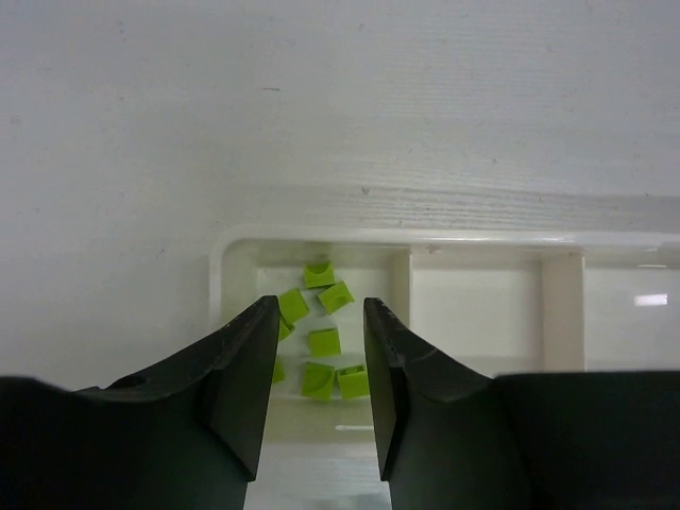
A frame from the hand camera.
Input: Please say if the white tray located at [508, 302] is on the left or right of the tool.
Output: right
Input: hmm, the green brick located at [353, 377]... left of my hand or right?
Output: right
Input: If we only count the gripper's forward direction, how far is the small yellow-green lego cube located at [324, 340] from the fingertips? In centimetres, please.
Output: ~2.4 cm
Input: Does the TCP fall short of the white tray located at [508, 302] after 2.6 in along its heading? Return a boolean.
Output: false
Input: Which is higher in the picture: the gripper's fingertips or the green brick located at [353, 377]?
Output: the gripper's fingertips
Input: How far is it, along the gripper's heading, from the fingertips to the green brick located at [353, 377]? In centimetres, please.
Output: ~0.9 cm
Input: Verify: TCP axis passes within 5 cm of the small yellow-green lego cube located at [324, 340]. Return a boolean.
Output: false
